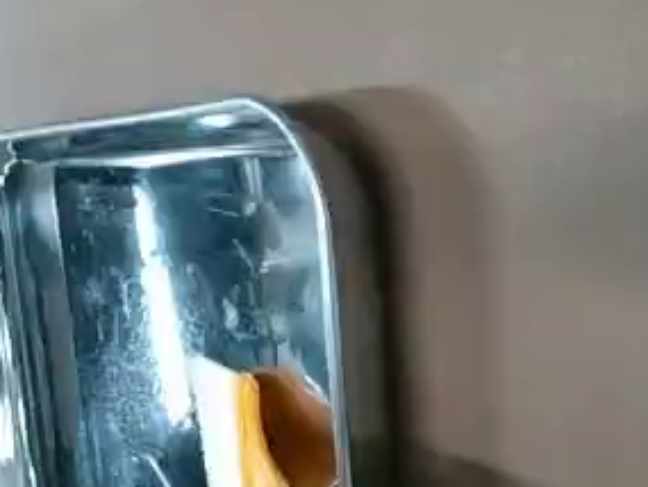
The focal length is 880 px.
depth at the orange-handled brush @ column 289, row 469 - 0.23 m
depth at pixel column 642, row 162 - 0.14 m
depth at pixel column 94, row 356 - 0.34 m
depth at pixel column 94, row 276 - 0.33 m
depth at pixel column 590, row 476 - 0.16 m
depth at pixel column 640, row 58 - 0.14 m
